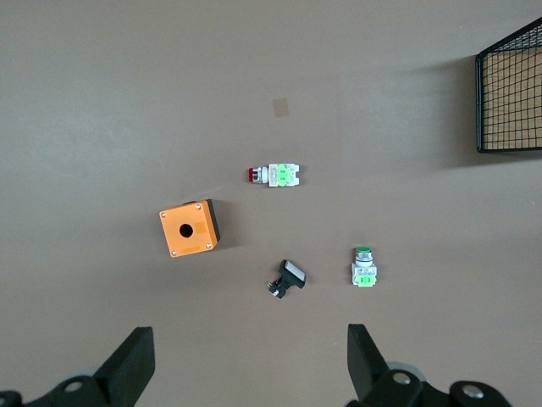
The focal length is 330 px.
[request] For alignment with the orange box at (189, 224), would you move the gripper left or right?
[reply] Left
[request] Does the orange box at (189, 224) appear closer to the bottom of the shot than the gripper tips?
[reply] No
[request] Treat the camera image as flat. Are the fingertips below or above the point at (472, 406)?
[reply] Above
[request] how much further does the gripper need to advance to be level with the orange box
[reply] 14 inches
